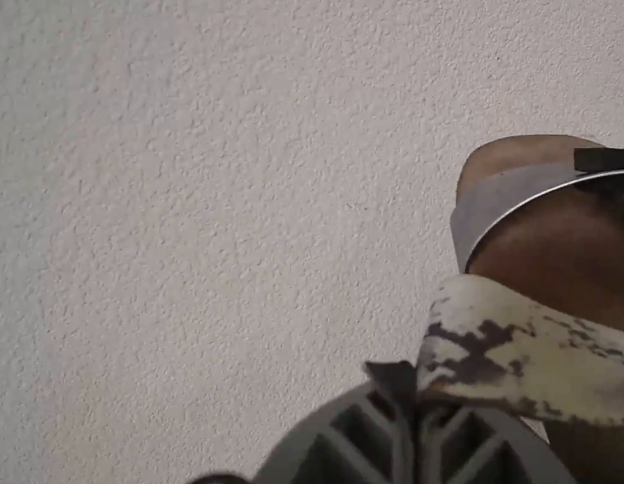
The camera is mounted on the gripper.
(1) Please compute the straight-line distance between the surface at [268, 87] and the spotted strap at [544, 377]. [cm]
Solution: Straight-line distance, the surface at [268, 87] to the spotted strap at [544, 377]: 20.4 centimetres.
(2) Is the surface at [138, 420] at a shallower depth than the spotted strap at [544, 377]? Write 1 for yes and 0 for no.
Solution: 0
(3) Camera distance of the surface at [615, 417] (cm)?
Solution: Measured from the camera, the surface at [615, 417] is 10.0 centimetres away.
